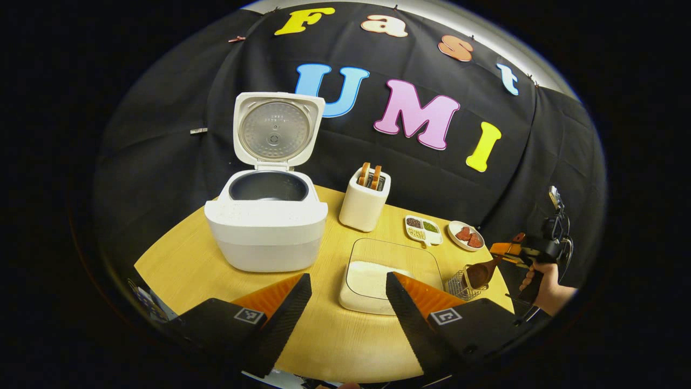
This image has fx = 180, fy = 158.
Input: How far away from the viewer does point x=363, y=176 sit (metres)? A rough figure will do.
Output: Its depth is about 0.52 metres.
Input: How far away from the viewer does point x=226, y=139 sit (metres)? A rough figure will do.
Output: Its depth is about 0.73 metres.
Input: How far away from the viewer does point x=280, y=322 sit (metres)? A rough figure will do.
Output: Its depth is about 0.07 metres.
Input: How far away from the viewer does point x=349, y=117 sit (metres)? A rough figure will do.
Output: Its depth is about 0.68 metres.
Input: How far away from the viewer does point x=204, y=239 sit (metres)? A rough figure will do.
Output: Its depth is about 0.36 metres.
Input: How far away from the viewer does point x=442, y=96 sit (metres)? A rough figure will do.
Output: Its depth is about 0.55 metres.
